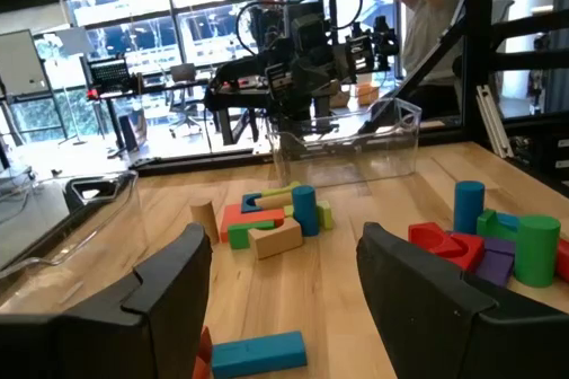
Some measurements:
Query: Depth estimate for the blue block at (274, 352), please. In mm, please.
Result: 275
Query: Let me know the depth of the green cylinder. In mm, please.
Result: 301
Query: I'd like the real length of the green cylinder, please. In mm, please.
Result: 59
